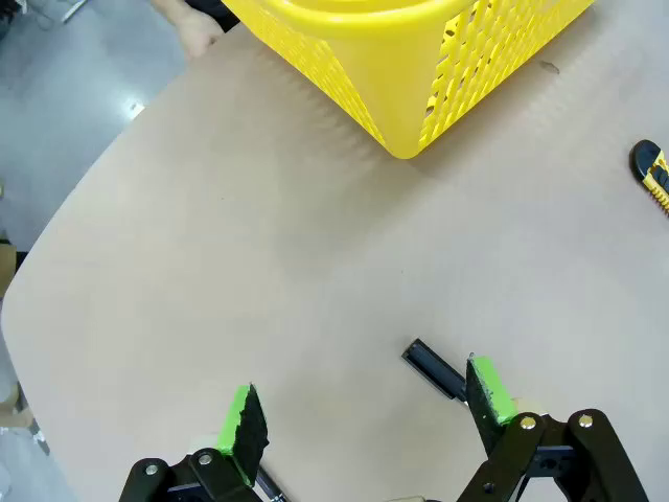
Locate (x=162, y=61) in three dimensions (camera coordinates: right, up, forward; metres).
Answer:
(-0.800, 0.906, 1.492)

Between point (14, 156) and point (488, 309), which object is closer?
point (488, 309)

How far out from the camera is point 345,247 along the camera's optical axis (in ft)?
0.834

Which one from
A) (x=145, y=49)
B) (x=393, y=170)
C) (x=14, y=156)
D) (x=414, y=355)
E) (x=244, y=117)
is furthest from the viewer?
(x=14, y=156)

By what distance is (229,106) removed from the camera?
289 millimetres

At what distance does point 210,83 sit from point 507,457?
0.334 m

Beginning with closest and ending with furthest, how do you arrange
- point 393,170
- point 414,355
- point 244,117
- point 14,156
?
1. point 414,355
2. point 393,170
3. point 244,117
4. point 14,156

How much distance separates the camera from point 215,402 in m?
0.257

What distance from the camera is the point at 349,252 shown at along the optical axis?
0.830 ft

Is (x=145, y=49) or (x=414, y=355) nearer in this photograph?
(x=414, y=355)

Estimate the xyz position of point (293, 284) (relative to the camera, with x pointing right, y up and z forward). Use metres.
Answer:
(-0.027, -0.021, 0.258)

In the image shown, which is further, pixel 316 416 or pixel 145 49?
pixel 145 49

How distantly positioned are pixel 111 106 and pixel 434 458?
191.8 cm

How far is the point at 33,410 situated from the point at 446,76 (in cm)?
48.5

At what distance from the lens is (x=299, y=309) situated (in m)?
0.254

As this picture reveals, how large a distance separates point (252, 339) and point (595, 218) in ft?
0.849

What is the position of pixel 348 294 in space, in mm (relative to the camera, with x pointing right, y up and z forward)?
(10, -27, 249)

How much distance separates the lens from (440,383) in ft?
0.726

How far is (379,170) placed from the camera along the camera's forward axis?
25.6 centimetres

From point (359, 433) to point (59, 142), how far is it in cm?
209.5

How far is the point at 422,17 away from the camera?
8.0cm

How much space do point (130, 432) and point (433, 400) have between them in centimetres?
25.2

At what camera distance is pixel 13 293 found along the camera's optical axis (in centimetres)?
32.6
